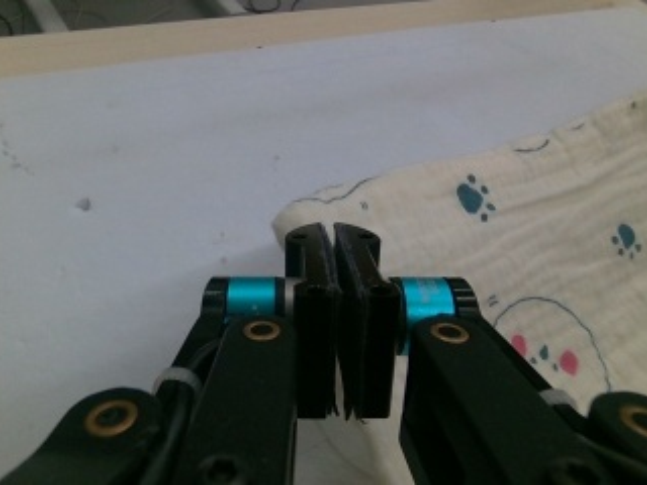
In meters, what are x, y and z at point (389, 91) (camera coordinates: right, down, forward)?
(0.037, -0.087, 0.258)

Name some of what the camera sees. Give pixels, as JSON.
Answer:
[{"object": "cloth", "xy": [567, 231]}]

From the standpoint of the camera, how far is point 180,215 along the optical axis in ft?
0.559

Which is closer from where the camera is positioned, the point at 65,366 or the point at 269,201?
the point at 65,366

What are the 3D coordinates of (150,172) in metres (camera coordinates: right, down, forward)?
(-0.074, -0.030, 0.181)

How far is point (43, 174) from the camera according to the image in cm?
16.7

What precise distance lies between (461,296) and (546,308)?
11.7 centimetres

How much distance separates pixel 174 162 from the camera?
0.613 ft

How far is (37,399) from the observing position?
0.391ft

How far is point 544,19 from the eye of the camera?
1.238 feet

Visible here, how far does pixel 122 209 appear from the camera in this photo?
0.544ft

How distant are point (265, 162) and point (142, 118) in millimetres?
63

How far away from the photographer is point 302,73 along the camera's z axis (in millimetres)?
250

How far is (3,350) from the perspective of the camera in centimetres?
12.5

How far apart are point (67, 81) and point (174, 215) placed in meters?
0.101

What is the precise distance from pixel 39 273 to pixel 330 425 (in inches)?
4.31

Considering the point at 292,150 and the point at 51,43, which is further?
the point at 51,43

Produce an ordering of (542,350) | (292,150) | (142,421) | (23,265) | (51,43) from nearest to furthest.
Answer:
(142,421) < (23,265) < (542,350) < (292,150) < (51,43)
